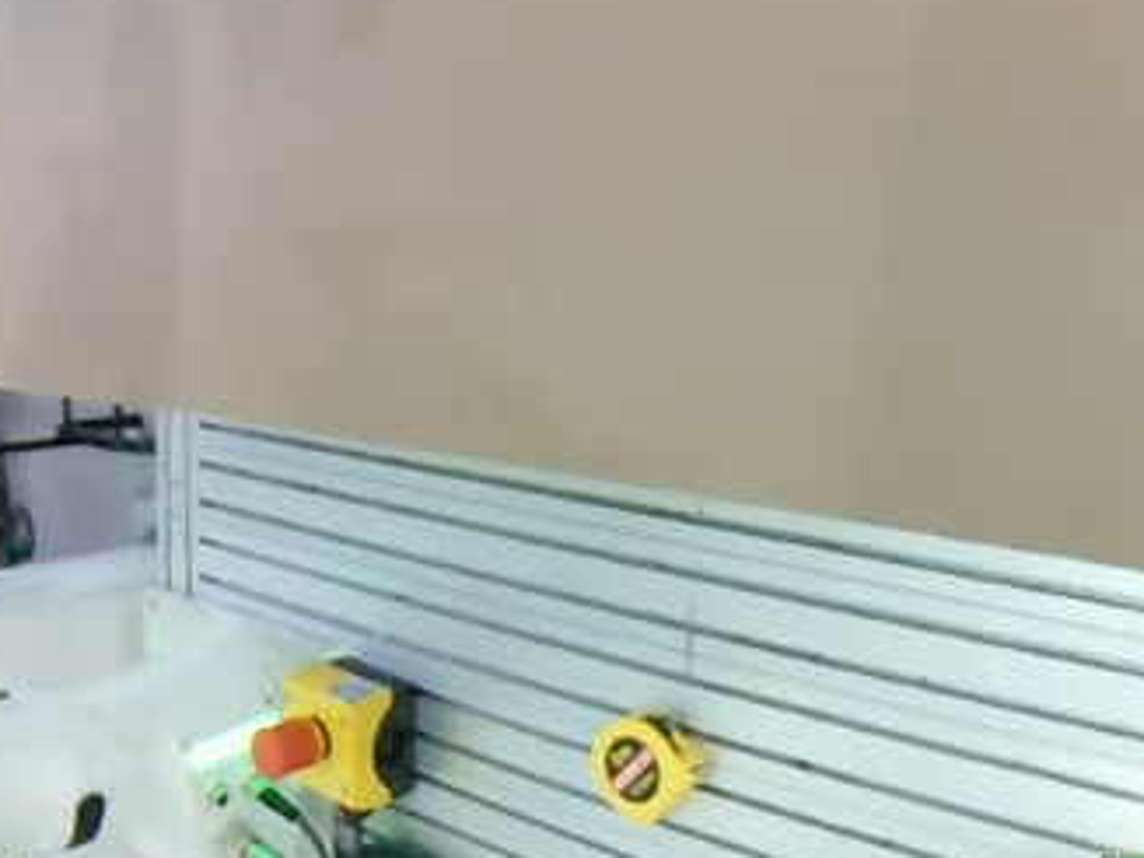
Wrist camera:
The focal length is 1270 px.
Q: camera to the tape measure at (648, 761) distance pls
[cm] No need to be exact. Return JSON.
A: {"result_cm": 70}
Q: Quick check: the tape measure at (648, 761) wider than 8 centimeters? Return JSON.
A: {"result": false}
